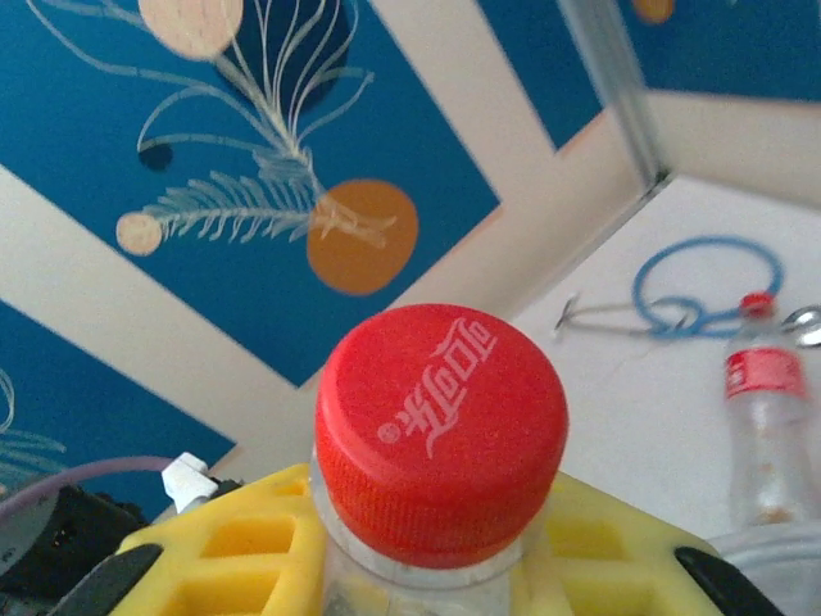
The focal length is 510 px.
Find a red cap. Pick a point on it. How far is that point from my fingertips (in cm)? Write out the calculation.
Where the fingertips would meet: pixel (415, 488), depth ≈ 9.4 cm
Red cap: pixel (443, 407), depth ≈ 5.9 cm
Forward = object depth - fingertip depth = 5.9 - 9.4 = -3.5 cm
Right of the fingertips ≈ 0.3 cm
Down from the fingertips ≈ -2.2 cm
Total distance = √(forward² + right² + down²) = √((-3.5)² + 0.3² + (-2.2)²) = 4.1 cm
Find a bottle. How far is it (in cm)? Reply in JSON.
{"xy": [774, 490], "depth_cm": 44.1}
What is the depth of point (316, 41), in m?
0.565
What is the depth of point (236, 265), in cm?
64.1
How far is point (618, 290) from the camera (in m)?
0.682
